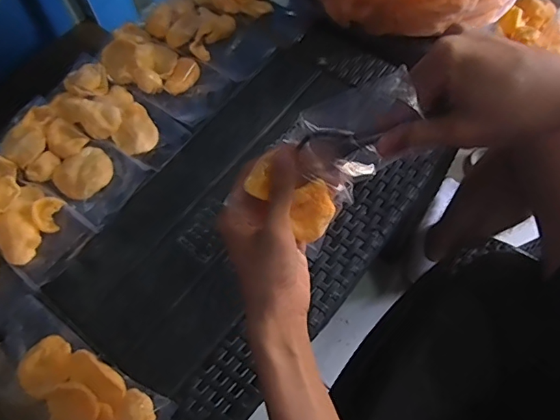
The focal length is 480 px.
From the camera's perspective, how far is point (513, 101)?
305mm

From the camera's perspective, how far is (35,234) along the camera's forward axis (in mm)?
520

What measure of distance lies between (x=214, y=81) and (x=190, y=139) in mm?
81

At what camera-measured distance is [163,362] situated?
1.541ft

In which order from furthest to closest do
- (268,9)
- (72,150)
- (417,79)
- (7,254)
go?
(268,9)
(72,150)
(7,254)
(417,79)

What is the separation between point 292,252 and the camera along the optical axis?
0.359 metres

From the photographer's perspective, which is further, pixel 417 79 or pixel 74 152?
pixel 74 152

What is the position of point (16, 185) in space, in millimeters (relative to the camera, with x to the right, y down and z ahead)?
(-297, -28, 531)

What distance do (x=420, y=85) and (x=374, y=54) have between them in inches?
12.21

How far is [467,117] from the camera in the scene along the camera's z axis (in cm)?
32.1

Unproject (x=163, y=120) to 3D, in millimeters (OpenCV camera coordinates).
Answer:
(-143, -110, 583)

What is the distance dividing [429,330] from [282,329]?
244 mm

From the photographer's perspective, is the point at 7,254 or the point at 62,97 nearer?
the point at 7,254

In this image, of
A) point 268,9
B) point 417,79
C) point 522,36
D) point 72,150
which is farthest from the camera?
point 522,36

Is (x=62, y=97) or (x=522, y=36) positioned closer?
(x=62, y=97)

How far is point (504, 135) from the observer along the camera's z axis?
1.047 feet

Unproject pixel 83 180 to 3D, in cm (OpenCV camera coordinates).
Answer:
(-22.6, -3.4, 54.5)

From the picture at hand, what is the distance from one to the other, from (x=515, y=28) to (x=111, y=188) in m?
0.784

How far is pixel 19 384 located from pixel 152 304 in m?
0.149

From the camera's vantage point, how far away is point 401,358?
1.734 feet

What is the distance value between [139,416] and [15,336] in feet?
0.516

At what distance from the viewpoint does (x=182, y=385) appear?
1.504 ft

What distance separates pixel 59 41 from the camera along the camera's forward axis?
1020 millimetres
